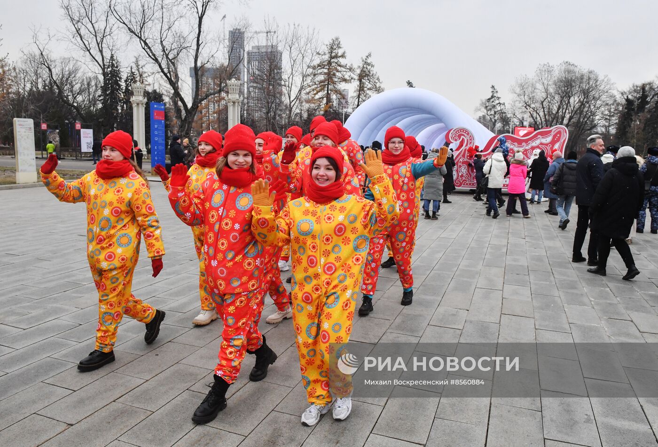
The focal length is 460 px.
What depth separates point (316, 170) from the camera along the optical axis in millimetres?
2680

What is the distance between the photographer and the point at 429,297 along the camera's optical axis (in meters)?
5.11

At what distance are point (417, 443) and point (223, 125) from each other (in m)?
48.0

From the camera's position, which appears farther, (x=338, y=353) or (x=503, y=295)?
(x=503, y=295)

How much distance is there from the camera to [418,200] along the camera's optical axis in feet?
16.2

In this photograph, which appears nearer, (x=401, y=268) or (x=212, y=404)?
(x=212, y=404)

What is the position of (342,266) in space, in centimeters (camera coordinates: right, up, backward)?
(8, -25, -263)

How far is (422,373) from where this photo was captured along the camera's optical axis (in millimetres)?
3363

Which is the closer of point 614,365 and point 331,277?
point 331,277

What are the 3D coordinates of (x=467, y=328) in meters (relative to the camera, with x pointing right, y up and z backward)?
(1.27, -0.96, -4.20)

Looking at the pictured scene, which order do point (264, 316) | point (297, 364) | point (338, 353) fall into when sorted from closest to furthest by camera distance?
point (338, 353), point (297, 364), point (264, 316)

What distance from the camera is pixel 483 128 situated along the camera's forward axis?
19.2 m

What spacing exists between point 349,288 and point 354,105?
41495mm

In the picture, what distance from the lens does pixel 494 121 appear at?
62188 millimetres

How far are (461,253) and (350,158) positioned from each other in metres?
3.41

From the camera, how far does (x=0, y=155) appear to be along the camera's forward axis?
3394 centimetres

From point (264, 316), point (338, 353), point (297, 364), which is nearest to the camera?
point (338, 353)

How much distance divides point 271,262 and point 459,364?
166cm

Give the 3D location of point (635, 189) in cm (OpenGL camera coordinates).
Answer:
(387, 43, -577)

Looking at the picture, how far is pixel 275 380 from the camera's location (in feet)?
10.6

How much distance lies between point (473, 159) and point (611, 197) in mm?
10197

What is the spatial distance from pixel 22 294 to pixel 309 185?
3940 mm

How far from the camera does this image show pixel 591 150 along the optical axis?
23.1 ft
